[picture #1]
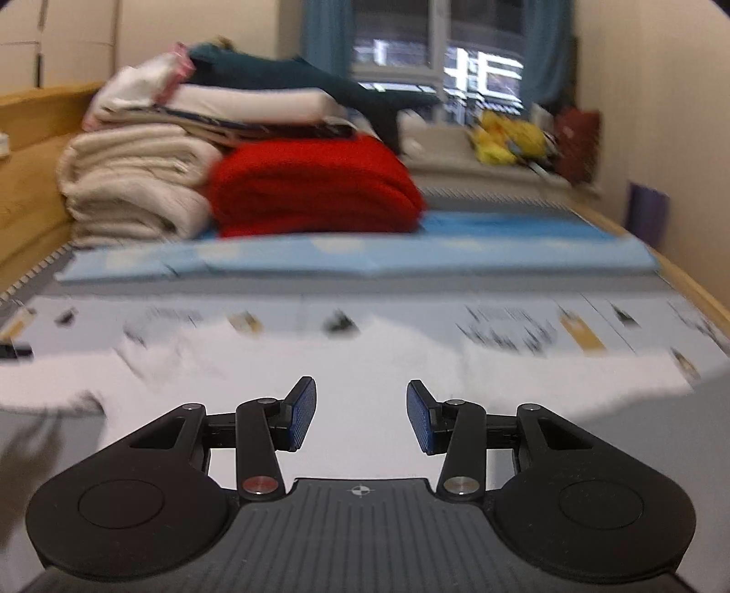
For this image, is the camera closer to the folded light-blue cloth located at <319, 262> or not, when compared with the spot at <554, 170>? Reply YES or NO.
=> YES.
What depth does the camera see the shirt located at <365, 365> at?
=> 19.0in.
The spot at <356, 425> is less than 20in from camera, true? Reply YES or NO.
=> YES.
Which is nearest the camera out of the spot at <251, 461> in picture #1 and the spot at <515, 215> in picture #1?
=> The spot at <251, 461> in picture #1.
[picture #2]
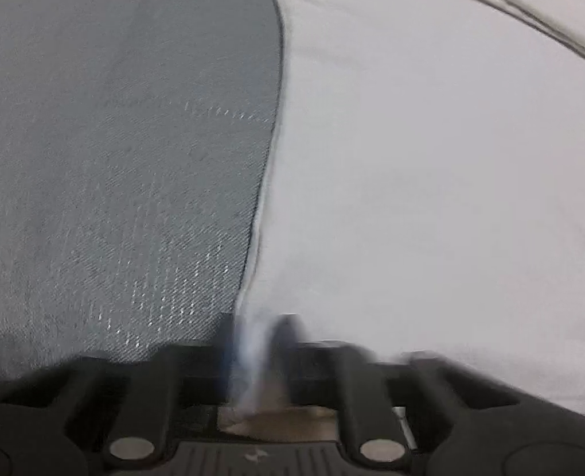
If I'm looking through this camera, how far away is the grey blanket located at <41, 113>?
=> 7.0in.
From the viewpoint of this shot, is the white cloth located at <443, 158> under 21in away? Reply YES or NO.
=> YES.
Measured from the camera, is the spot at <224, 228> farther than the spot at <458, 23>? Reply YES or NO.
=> NO.
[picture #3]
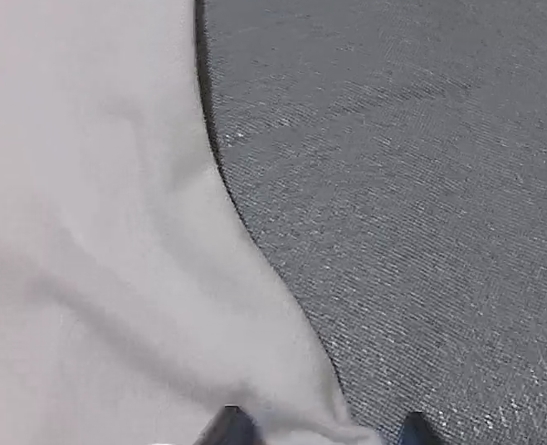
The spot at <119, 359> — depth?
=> 7.3in.
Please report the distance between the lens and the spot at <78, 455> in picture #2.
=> 2.2in.
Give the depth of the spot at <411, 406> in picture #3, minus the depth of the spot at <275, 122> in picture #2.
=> -1.7in.
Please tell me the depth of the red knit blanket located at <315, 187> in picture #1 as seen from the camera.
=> 31.9in.
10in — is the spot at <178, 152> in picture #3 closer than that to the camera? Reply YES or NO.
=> YES.
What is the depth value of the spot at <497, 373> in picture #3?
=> 6.8in.
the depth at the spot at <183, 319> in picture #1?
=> 22.3in.
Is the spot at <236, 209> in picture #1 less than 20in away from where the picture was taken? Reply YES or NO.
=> NO.
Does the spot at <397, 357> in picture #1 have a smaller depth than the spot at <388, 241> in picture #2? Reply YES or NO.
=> NO.
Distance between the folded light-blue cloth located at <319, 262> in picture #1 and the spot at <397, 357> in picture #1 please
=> 13.1in.
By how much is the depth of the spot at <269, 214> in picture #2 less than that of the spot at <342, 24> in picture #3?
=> 1.9in.
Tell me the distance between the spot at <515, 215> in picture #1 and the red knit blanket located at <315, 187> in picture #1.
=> 28.8in.
